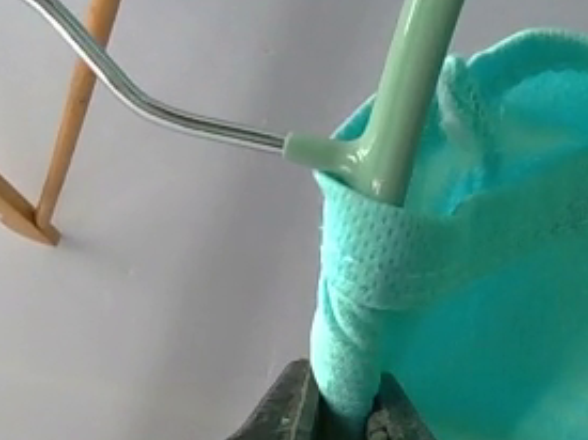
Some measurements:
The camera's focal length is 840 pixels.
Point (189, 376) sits 22 in from the camera.
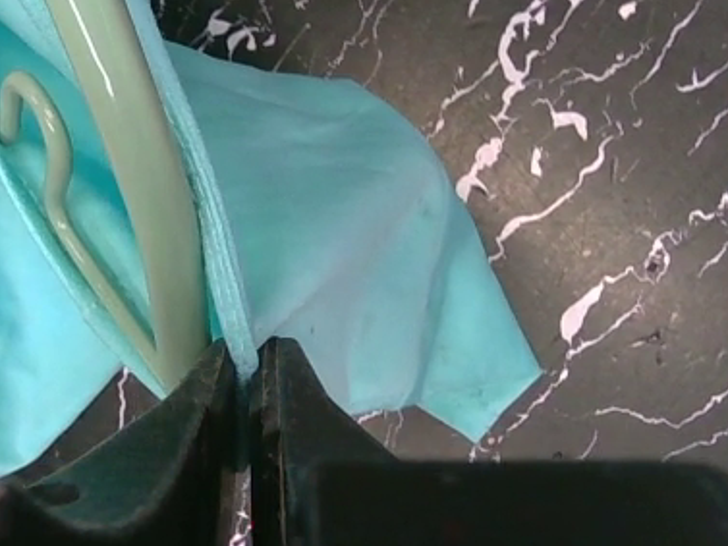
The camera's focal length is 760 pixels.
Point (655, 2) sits 12 in from the camera.
